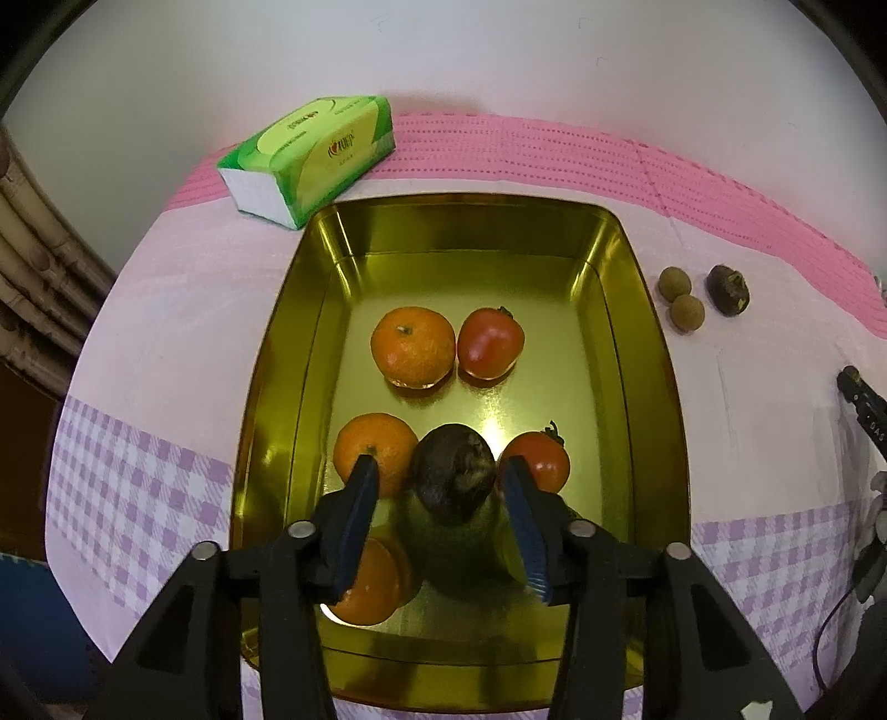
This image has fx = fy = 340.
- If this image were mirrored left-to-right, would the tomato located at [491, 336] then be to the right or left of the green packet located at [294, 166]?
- left
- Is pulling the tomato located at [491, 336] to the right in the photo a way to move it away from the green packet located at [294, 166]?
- yes
